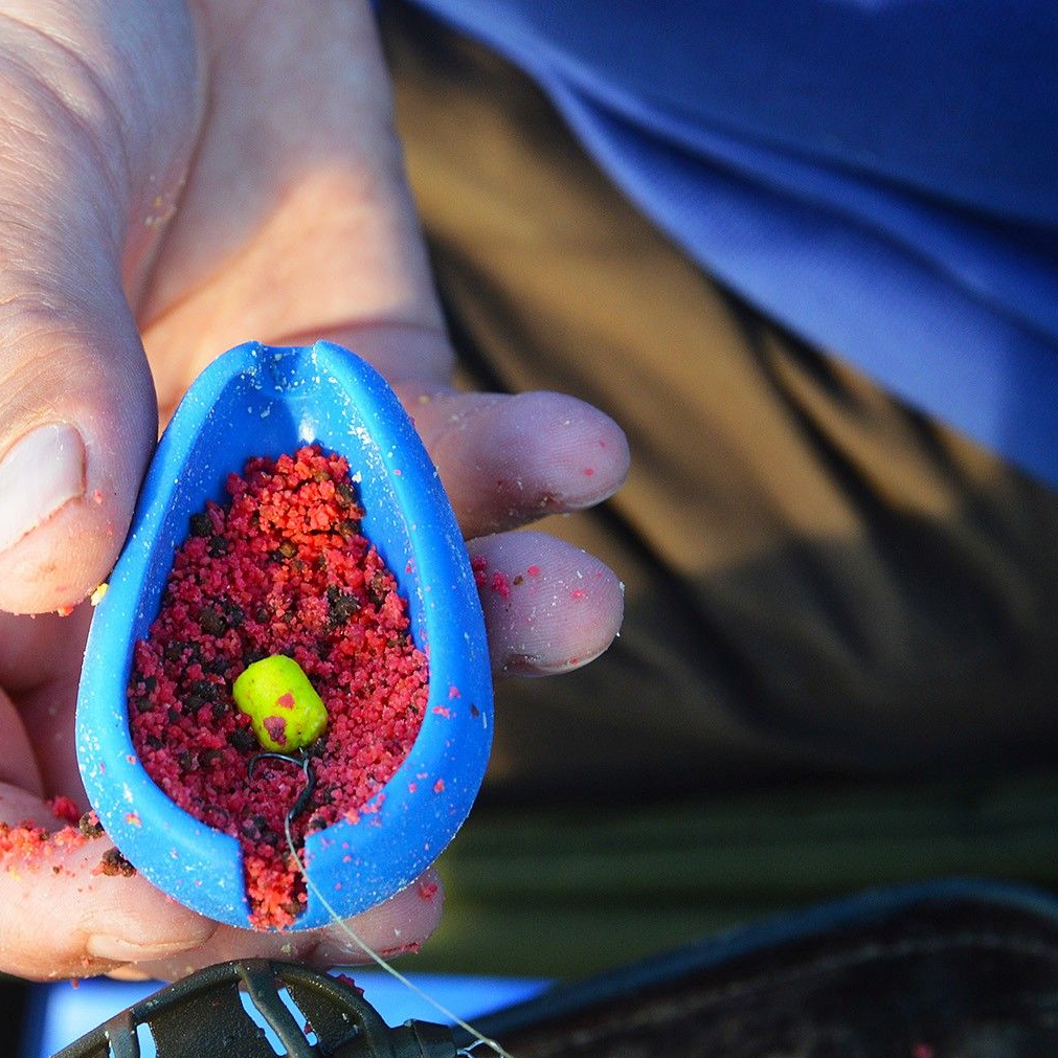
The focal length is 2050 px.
> how long the blue feeder mould near <421, 572> is? A rough figure will do. Tell me briefly.
Maybe 6 centimetres.
> Report the depth value at the blue feeder mould near <421, 572>. A rough figure will do. Tell me briefly.
Depth: 22 centimetres.
> What width must the gripper clear to close on the blue feeder mould near <421, 572>? A rough figure will do. Tell me briefly.
4 centimetres wide.
